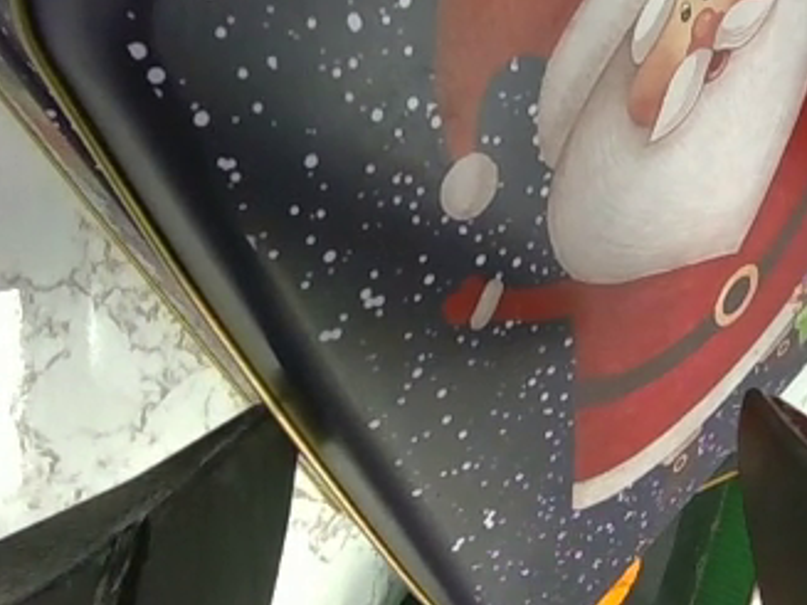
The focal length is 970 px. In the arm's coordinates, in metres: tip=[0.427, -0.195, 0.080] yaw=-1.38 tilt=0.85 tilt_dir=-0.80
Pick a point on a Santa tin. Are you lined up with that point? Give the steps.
Santa tin: pixel (509, 48)
Spot straight below the gripper: (509, 418)
Error right in the picture: about -0.006 m
Error up in the picture: about 0.058 m
Picture right, in the arm's axes = (cos(yaw), sin(yaw)) = (cos(-1.38), sin(-1.38)) = (0.190, -0.982)
Picture up, in the arm's axes = (-sin(yaw), cos(yaw)) = (0.982, 0.190)
Move = error right * picture right + error up * picture up = -0.006 * (0.190, -0.982) + 0.058 * (0.982, 0.190) = (0.056, 0.017) m
Target = tip + move = (0.427, -0.195) + (0.056, 0.017) = (0.483, -0.178) m
Length of the move = sqrt(0.056^2 + 0.017^2) = 0.059 m
Lined up (within 0.02 m)? 0.059 >= 0.02, so no
